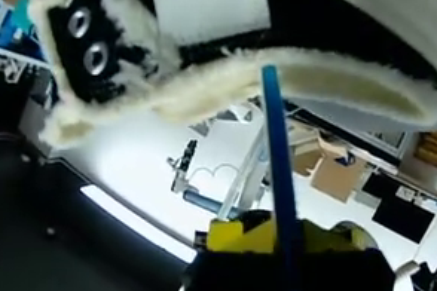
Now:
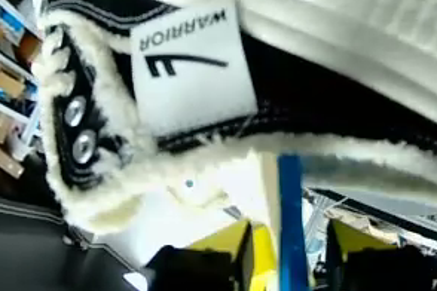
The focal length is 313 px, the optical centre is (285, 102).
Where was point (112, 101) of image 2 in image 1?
[126, 12]
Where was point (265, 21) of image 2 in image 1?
out of view
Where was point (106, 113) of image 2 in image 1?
[121, 24]
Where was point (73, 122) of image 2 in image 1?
[78, 33]
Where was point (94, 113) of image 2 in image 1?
[106, 24]
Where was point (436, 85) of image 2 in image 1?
[420, 19]
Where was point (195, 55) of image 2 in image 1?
out of view
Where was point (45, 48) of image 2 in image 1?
out of view
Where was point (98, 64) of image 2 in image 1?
out of view
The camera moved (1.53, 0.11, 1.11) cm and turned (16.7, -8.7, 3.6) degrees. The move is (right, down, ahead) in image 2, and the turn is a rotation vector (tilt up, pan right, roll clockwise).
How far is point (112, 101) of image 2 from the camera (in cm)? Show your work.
Match in image 1: (126, 12)
Lens distortion: too large to triangulate
Depth ≈ 8.8 cm
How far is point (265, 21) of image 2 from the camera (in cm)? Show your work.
Match in image 1: out of view, so can't triangulate
Depth ≈ 8.1 cm
